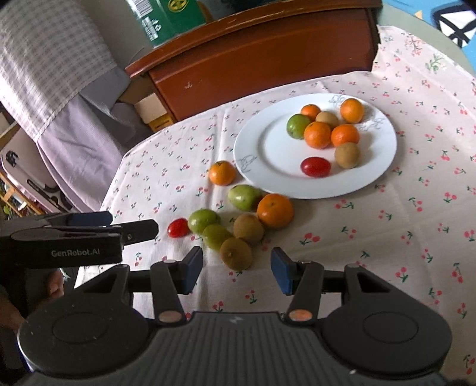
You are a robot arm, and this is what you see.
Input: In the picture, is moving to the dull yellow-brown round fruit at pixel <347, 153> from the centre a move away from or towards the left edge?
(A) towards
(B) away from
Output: (B) away from
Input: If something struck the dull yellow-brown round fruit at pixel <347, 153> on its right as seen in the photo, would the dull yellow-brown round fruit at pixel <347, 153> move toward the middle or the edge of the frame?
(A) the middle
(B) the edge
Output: (A) the middle
